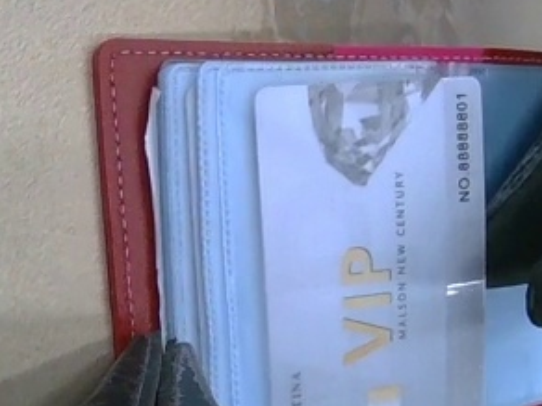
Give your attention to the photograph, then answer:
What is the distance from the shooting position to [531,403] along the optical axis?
19.9 centimetres

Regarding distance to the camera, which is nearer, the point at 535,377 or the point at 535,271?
the point at 535,271

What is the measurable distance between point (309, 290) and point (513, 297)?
0.191 feet

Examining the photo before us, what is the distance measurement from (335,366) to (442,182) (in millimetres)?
48

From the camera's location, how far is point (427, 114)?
0.166 metres

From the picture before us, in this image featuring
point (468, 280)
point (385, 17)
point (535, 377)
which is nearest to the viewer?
point (468, 280)

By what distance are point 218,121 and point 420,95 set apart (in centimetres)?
4.7

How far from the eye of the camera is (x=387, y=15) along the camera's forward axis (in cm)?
23.2

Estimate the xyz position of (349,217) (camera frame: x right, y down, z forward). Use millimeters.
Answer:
(17, 3, 161)

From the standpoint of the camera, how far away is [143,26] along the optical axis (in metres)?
0.156

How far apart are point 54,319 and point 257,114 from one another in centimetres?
5.9

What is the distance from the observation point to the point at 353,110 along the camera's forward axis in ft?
0.524

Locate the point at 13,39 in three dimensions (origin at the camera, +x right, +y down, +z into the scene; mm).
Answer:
(-48, -30, 131)

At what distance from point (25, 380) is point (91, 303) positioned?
0.021 meters

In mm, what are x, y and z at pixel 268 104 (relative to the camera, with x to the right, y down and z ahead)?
(-1, -20, 153)

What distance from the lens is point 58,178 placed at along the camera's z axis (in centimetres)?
13.7

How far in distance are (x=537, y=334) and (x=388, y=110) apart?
0.077 metres

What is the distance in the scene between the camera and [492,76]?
0.179 metres

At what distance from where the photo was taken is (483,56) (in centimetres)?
18.0

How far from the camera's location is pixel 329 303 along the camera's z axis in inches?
6.34

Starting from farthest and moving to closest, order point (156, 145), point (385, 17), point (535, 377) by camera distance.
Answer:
point (385, 17)
point (535, 377)
point (156, 145)

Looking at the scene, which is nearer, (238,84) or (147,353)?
(147,353)
